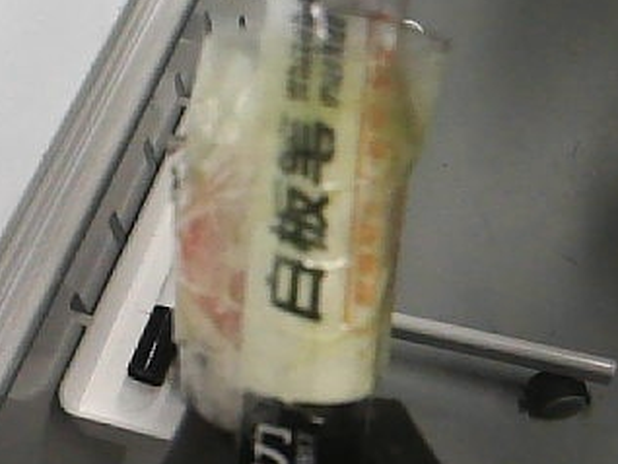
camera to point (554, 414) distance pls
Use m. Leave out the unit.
1.114
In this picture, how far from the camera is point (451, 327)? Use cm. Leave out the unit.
113.9
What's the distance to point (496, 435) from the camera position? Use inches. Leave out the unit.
43.6
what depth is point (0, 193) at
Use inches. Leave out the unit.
9.6
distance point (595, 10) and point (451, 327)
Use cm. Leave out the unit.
58.3
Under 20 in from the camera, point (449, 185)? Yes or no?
no
